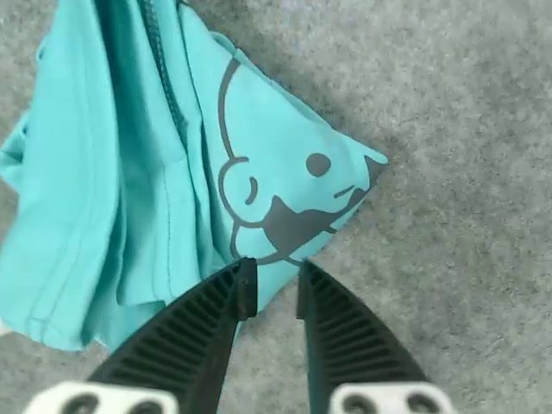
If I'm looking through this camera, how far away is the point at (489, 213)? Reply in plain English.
Roughly 20.9 cm.

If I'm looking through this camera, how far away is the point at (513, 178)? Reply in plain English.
Roughly 20.6 cm.

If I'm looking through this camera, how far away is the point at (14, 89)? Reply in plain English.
Roughly 17.4 cm.

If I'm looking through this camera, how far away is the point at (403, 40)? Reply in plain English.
Roughly 18.4 cm.

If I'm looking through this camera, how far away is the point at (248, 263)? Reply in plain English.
Roughly 12.9 cm.

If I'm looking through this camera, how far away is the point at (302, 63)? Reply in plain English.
Roughly 18.2 cm.

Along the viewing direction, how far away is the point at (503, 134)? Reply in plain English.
19.9 cm, roughly.

